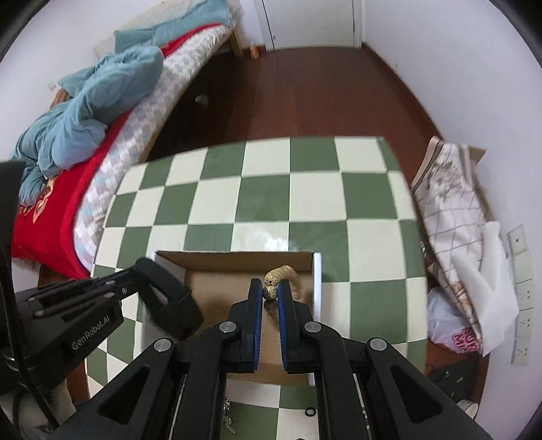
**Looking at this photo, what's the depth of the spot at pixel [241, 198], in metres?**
Roughly 0.315 metres.

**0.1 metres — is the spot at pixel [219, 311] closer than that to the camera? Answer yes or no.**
No.

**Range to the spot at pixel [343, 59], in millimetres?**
Roughly 1362 millimetres.

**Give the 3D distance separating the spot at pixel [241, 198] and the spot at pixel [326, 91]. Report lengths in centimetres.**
Roughly 120.7 centimetres.

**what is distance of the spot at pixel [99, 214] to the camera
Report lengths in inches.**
Roughly 15.3 inches.

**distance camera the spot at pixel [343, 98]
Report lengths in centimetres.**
Roughly 108.7 centimetres.

